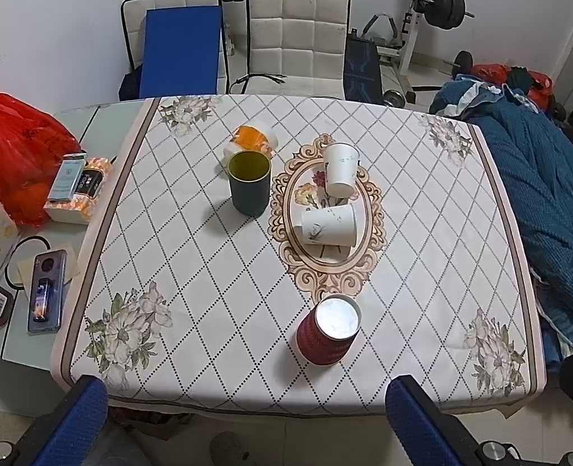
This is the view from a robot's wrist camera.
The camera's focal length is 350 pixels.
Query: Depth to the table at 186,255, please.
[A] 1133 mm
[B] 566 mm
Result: B
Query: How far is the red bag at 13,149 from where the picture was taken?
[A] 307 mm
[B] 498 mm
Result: B
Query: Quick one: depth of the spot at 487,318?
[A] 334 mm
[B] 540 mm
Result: B
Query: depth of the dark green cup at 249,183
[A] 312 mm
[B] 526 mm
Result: B
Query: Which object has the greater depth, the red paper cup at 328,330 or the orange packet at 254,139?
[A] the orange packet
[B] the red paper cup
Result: A
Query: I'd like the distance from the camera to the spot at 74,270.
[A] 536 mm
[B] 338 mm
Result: A
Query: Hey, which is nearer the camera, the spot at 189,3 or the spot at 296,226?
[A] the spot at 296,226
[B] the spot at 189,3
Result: A
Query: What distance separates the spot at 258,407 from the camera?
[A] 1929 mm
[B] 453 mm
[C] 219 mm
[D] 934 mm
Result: B
